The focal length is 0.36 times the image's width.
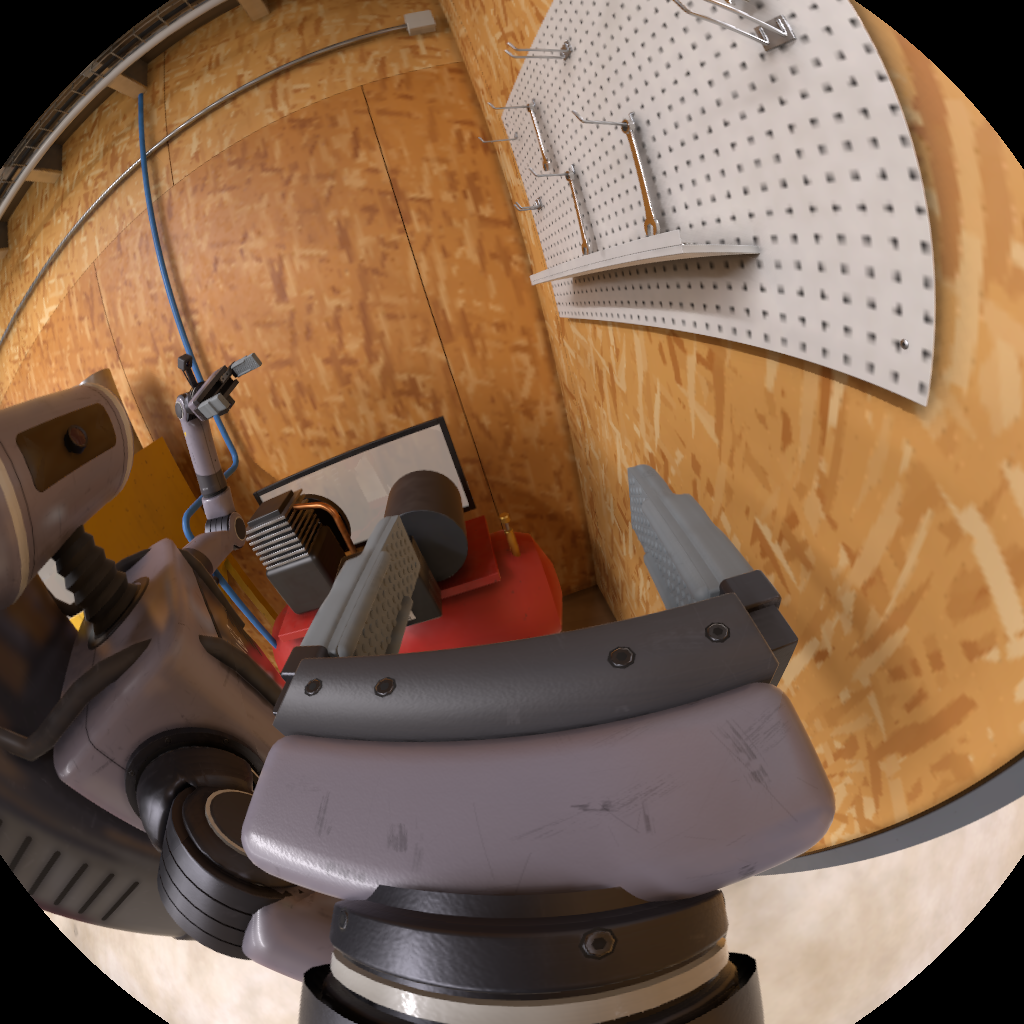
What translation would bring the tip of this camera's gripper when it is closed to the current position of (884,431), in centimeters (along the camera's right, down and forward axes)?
(31.7, -7.2, 4.4)

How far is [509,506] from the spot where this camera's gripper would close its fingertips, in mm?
1305

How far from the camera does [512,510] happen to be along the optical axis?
1470mm

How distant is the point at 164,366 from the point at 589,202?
1.484 meters

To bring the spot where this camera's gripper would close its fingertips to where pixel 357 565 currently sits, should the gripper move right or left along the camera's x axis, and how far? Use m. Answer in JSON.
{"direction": "left", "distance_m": 0.056}

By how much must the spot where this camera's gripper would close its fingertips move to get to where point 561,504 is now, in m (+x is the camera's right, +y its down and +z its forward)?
(0.199, -0.034, 1.345)

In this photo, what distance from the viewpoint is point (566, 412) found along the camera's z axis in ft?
4.264

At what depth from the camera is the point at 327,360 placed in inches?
41.27

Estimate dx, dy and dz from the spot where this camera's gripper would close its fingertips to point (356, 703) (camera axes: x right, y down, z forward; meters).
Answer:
(-0.031, 0.032, -0.095)

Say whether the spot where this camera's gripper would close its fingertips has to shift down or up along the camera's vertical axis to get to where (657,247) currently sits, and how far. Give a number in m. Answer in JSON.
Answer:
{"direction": "up", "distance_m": 0.244}

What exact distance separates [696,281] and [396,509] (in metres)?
0.790

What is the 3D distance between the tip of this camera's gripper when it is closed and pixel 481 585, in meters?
0.841

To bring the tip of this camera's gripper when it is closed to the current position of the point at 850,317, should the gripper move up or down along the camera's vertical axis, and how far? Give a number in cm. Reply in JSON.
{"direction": "up", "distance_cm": 15.7}

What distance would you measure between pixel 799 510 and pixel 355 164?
4.661ft

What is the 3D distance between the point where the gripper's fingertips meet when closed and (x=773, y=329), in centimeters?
33.3

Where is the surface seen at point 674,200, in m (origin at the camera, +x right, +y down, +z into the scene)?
(0.193, -0.369, 0.300)

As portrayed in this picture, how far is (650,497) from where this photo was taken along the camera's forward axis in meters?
0.118

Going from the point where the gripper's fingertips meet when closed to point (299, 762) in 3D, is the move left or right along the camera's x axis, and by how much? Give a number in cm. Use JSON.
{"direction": "left", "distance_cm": 3.9}

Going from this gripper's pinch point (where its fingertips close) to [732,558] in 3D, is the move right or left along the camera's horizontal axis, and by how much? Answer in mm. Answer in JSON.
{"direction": "right", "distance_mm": 54}

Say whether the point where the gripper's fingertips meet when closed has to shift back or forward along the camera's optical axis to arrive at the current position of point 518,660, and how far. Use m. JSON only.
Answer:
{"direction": "back", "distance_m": 0.092}
